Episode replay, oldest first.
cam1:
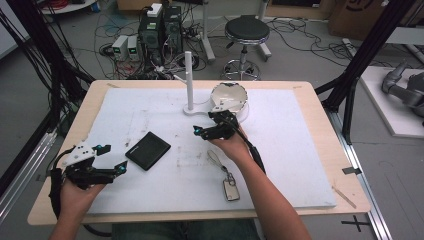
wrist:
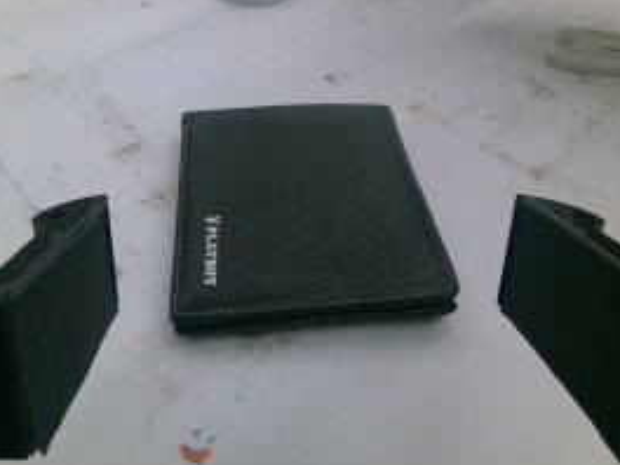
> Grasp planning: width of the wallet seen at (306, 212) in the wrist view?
3.8in
